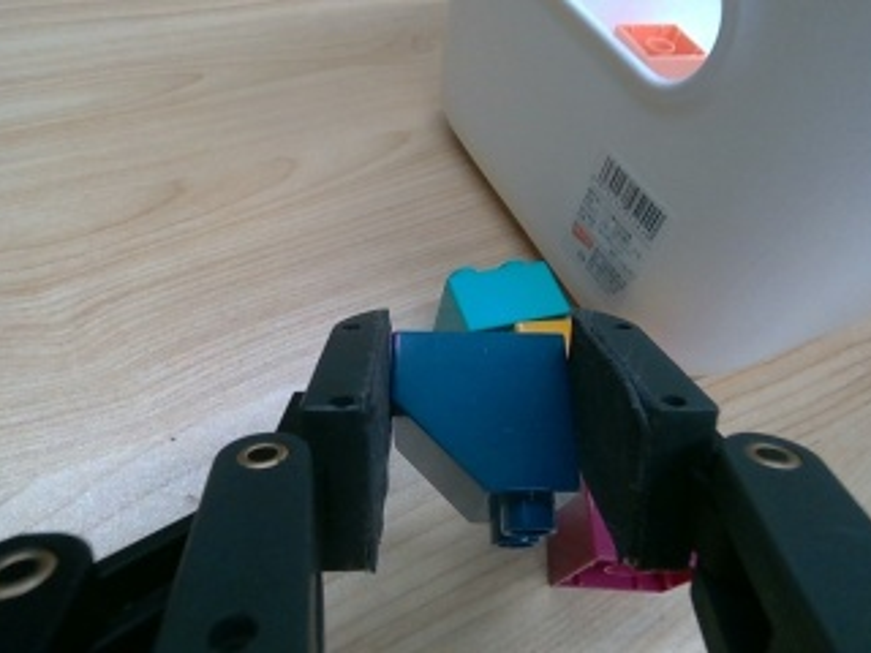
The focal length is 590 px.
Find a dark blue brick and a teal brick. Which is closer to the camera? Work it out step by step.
Dark blue brick: at (485, 409), depth ≈ 10.4 cm
Teal brick: at (502, 292), depth ≈ 16.7 cm
Compare the depths: 10.4 < 16.7
Closer: dark blue brick
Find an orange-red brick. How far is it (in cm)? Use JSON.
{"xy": [660, 39], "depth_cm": 26.6}
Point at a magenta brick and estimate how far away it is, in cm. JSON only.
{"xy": [600, 559], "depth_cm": 12.6}
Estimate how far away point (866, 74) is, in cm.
10.0
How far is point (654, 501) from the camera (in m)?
0.076
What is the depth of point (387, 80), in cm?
26.6
